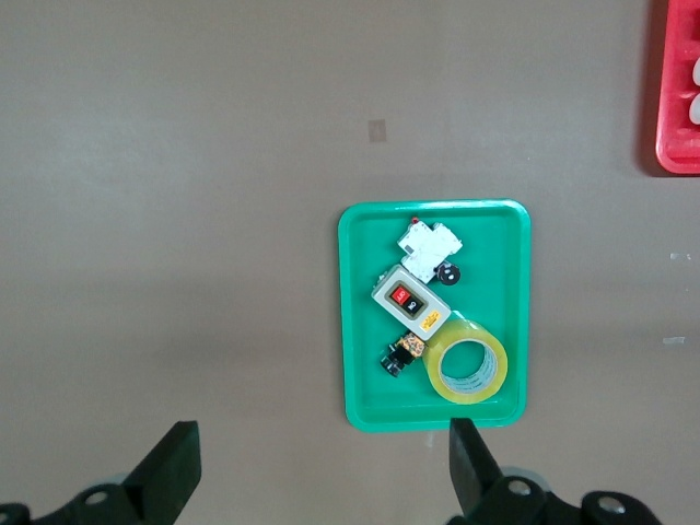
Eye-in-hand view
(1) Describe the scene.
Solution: A green tray sits on a plain surface, holding a roll of yellowish tape, a grey box with red and black buttons, a white component and a small dark part. Part of a red tray shows at the top right. Two black gripper fingers reach in from the bottom edge.
(2) Planning a pinch grasp: is the green tray at column 366, row 329 narrower than the 50 centimeters finger gap? True or false?
Solution: true
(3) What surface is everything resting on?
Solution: Everything rests on a smooth, greyish-brown surface with a few small marks.
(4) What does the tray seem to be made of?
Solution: Shiny plastic
